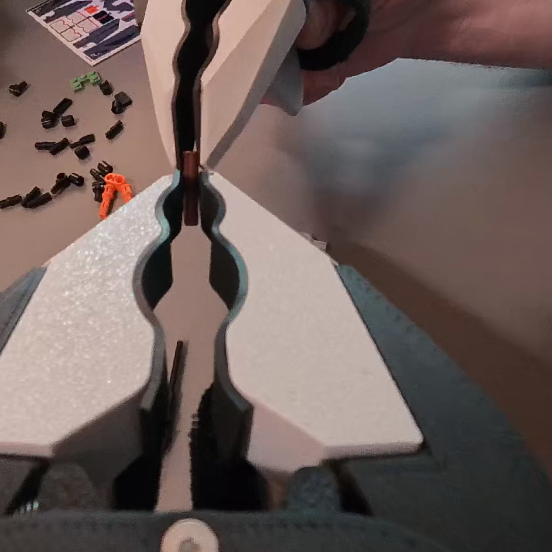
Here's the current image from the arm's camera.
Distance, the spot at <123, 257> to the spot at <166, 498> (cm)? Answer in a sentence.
The distance separating the spot at <123, 257> and the spot at <166, 498> is roughly 14.5 cm.

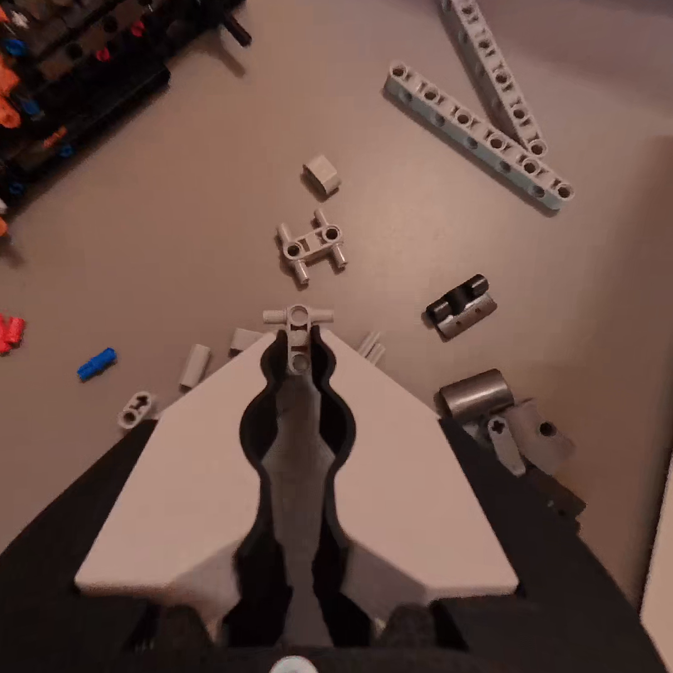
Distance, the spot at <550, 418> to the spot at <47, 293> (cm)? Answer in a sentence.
The distance separating the spot at <550, 418> and the spot at <47, 293> is roughly 20.1 cm.

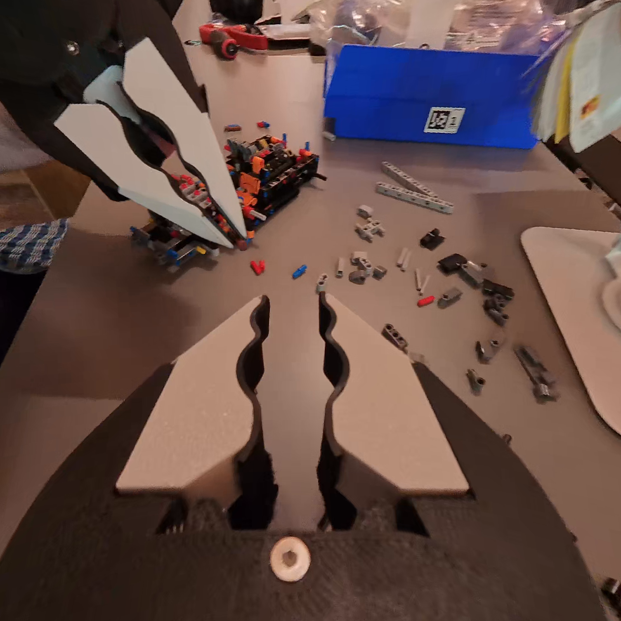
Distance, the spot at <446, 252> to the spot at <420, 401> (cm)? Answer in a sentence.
The distance separating the spot at <446, 252> and the spot at <420, 401> is roughly 28.6 cm.

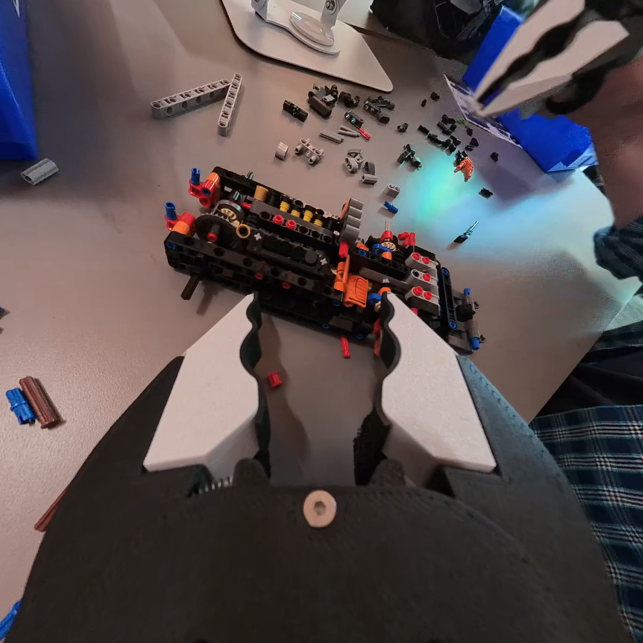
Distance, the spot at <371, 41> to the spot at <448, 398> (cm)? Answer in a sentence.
The distance separating the spot at <371, 41> and the spot at <448, 398> is roughly 61.9 cm.

